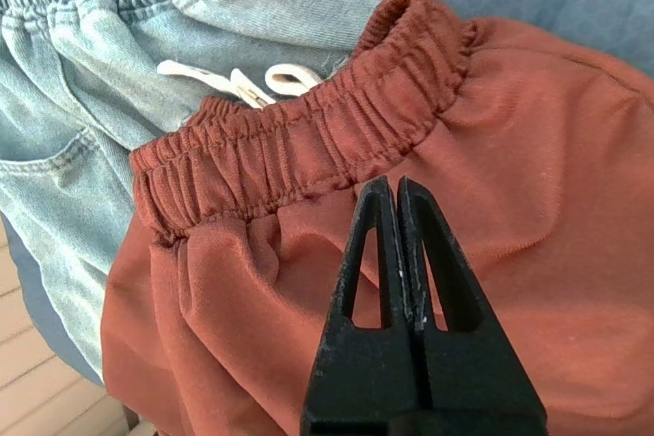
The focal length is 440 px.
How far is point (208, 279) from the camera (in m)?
0.159
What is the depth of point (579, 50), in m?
0.167
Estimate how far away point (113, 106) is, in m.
0.272
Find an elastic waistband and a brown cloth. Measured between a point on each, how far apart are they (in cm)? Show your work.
Elastic waistband: pixel (251, 160), depth ≈ 16.0 cm
Brown cloth: pixel (616, 204), depth ≈ 16.6 cm
Difference across the image ≈ 13.8 cm
Depth difference = 16.6 - 16.0 = 0.6 cm
Straight-line distance = sqrt(difference across the image^2 + depth difference^2) = sqrt(13.8^2 + 0.6^2) = 13.8 cm
